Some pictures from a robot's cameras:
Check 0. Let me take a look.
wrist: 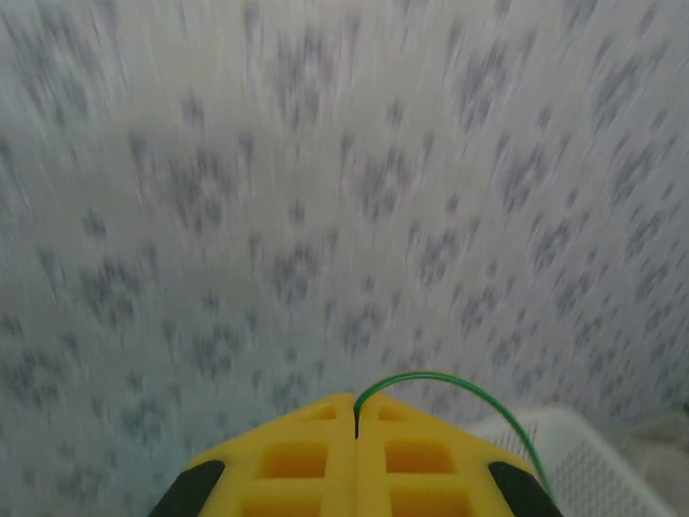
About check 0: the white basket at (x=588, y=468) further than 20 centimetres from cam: yes
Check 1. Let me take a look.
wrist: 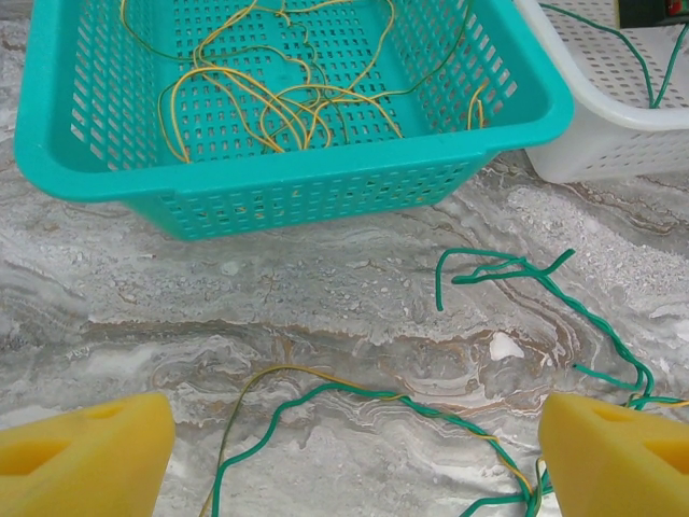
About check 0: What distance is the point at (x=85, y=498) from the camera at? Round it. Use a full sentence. The camera sees the point at (x=85, y=498) at a depth of 36 centimetres.
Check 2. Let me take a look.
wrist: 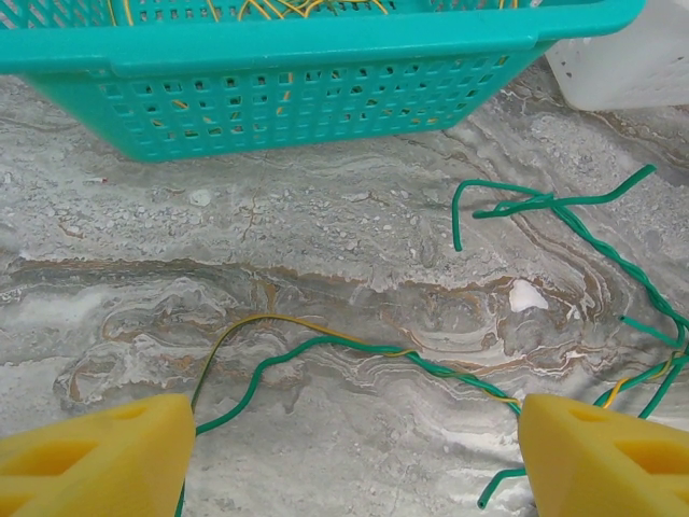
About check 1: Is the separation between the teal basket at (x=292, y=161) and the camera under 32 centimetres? yes
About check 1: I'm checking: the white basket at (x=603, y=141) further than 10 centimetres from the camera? yes
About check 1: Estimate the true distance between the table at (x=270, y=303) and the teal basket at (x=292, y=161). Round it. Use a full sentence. Going straight from the table at (x=270, y=303) to the teal basket at (x=292, y=161) covers 11 centimetres.
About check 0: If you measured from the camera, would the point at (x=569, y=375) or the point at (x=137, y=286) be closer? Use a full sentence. In the comparison between the point at (x=569, y=375) and the point at (x=137, y=286), the closer to the camera is the point at (x=137, y=286).
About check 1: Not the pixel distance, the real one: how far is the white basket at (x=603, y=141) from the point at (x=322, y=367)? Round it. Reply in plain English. Straight-line distance, the white basket at (x=603, y=141) to the point at (x=322, y=367): 22 centimetres.
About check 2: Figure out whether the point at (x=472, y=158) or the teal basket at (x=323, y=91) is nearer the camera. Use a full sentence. The nearer to the camera, of the teal basket at (x=323, y=91) and the point at (x=472, y=158), is the teal basket at (x=323, y=91).
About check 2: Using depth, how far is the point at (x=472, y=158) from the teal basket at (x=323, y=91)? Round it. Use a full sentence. The real-world distance between the point at (x=472, y=158) and the teal basket at (x=323, y=91) is approximately 11 centimetres.
